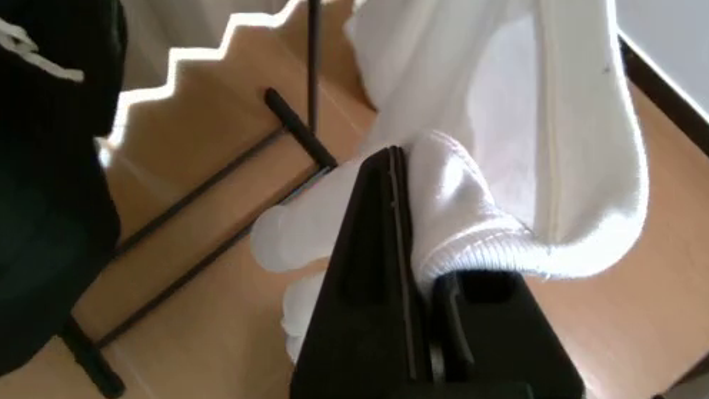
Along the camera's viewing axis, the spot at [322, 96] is 1371 millimetres out.
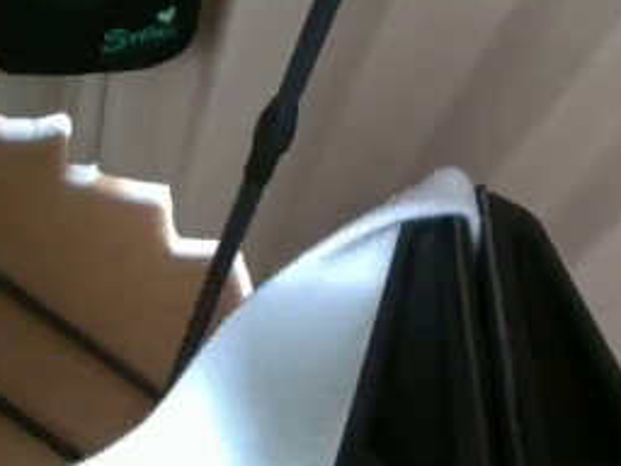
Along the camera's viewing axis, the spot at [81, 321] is 1450 millimetres out.
